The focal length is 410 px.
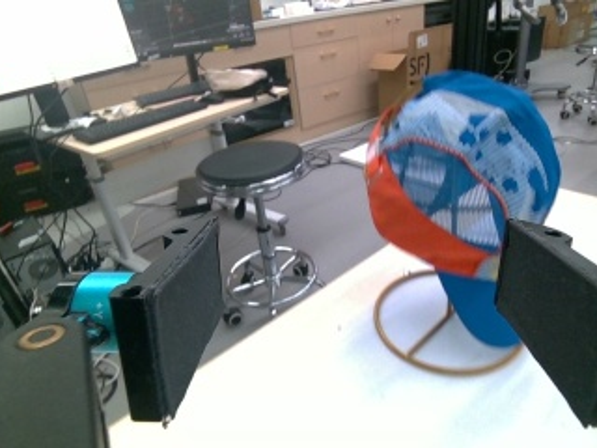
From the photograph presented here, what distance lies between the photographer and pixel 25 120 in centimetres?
254.7

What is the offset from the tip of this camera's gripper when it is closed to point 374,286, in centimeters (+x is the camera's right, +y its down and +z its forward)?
(8.0, 7.2, 39.7)

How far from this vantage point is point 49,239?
4.690 feet

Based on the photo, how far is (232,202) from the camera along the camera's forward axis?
214.3 cm

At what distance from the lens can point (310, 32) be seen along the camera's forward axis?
8.999 ft

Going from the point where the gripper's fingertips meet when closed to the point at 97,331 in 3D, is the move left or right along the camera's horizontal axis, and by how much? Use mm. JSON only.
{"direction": "left", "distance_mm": 55}

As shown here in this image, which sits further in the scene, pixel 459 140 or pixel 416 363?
pixel 416 363

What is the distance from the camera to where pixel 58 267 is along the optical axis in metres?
1.439

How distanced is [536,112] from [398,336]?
9.98 inches

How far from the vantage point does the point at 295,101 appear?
2860 millimetres

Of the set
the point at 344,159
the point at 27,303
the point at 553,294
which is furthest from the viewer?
the point at 344,159

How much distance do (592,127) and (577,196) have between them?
8.160 ft

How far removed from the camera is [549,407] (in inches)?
13.04

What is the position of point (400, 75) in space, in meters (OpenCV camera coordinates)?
(0.726, -1.054, 2.833)

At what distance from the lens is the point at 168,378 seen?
76 millimetres

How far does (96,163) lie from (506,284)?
1.683 meters

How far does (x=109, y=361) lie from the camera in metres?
1.316

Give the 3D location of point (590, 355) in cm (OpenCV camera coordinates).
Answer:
(5.2, 2.3, 6.8)

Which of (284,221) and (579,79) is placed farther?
(579,79)

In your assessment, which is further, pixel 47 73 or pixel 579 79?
pixel 579 79

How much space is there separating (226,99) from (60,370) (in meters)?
1.608

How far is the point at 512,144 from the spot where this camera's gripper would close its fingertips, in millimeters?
229

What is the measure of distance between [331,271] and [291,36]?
1.807m

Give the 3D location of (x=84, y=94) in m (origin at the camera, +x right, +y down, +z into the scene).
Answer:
(-1.092, -0.667, 2.132)

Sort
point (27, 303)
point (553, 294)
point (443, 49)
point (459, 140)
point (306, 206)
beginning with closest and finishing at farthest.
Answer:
point (553, 294), point (459, 140), point (27, 303), point (306, 206), point (443, 49)

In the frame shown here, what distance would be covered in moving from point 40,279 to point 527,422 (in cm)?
152.4

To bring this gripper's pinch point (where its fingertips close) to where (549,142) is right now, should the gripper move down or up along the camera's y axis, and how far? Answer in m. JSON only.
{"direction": "up", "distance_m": 0.068}
